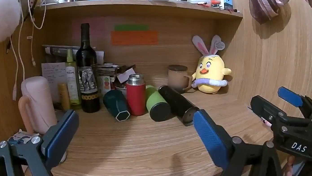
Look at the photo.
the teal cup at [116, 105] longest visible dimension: 106 mm.
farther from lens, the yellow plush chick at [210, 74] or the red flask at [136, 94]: The yellow plush chick.
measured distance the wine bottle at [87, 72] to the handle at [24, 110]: 222 mm.
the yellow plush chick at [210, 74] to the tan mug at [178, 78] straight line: 147 mm.
